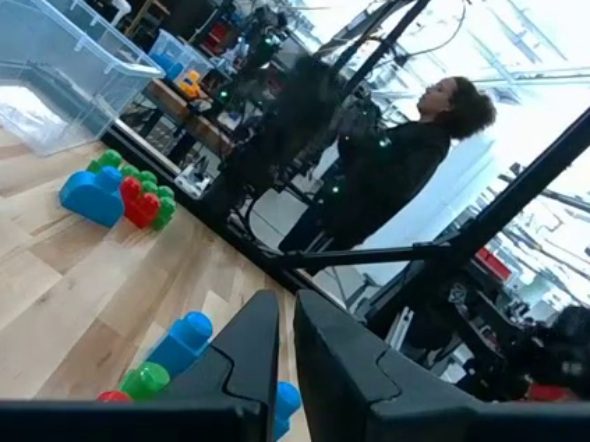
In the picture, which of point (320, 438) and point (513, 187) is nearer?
point (320, 438)

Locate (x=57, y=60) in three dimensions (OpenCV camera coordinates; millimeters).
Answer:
(-260, -176, 472)

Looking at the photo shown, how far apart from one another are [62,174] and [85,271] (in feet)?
0.568

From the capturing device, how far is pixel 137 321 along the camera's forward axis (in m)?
0.397

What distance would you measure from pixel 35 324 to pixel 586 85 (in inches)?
169.69

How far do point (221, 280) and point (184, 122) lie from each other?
4.389 feet

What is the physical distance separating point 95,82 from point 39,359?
1.050 ft

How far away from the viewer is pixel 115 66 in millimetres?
473

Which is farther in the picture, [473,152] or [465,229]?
[473,152]

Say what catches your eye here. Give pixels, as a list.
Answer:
- person [412, 145]

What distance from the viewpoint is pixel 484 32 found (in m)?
4.083

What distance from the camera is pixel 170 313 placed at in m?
0.452

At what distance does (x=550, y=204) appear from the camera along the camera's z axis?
4.431 meters

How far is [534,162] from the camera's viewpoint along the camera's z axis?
30.01 inches

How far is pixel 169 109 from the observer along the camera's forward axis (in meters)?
1.781

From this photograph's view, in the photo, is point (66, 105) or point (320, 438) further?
point (66, 105)

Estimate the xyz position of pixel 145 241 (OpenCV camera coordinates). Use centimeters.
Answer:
(-18.2, 2.5, 53.4)

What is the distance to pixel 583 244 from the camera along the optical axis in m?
4.208
